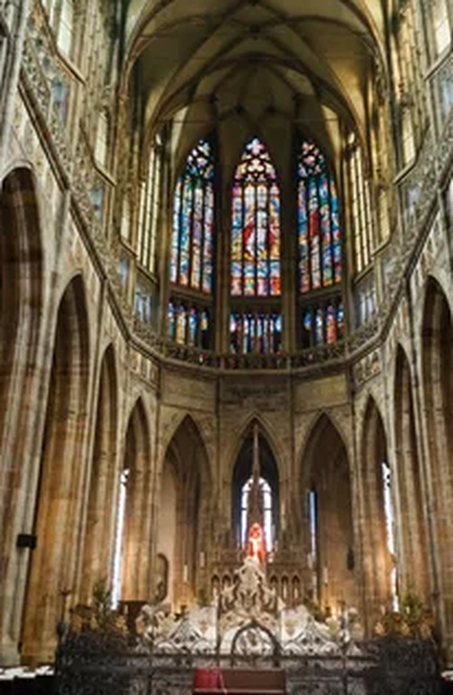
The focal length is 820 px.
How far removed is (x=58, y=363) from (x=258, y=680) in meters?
13.9

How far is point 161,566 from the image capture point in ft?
108

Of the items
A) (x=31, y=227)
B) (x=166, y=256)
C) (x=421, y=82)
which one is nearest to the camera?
(x=31, y=227)

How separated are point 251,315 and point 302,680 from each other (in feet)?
83.1

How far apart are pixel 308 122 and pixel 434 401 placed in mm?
17498

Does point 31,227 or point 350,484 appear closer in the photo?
point 31,227

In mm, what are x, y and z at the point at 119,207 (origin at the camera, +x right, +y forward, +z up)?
(-3378, 25897, 4445)

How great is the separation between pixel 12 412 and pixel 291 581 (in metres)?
14.9

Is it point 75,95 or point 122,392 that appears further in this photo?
point 122,392

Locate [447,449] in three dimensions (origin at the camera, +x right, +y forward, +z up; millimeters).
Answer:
(5290, 19915, -2415)

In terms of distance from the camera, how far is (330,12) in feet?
93.3

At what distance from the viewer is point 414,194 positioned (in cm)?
2285

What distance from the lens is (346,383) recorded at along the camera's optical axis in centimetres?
3075

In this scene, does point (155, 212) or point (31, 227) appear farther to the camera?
point (155, 212)

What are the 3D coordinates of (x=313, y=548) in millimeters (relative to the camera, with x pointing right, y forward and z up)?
(3480, 33675, -7970)

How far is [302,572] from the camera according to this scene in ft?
92.4

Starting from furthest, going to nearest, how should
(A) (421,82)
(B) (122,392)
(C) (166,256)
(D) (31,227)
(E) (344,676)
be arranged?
(C) (166,256) → (B) (122,392) → (A) (421,82) → (D) (31,227) → (E) (344,676)

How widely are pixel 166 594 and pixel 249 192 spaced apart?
16788 mm

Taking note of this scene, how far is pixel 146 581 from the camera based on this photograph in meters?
28.3

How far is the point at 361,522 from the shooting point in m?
28.7

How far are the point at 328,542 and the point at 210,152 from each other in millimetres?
17163

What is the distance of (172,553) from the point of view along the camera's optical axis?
34.2 metres

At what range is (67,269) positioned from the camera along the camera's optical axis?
18.8m
